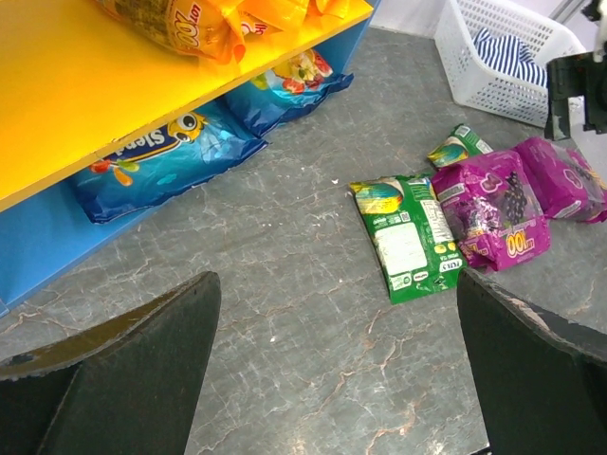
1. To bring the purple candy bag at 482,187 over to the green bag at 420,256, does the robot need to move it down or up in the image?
down
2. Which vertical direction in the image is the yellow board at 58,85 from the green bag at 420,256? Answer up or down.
up
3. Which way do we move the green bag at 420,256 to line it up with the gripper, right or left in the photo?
left
